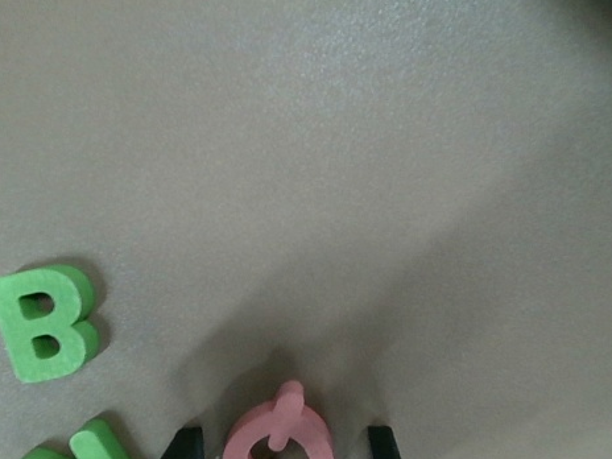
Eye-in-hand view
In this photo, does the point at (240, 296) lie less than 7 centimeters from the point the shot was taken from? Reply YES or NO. NO
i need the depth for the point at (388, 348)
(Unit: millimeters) 146 millimeters or so.
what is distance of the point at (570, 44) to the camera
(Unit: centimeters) Maybe 13.4 centimeters.
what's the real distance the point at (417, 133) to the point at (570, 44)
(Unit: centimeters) approx 4.5 centimeters
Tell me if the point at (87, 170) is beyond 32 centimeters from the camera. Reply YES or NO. NO
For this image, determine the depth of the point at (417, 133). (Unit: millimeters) I'd say 139 millimeters.
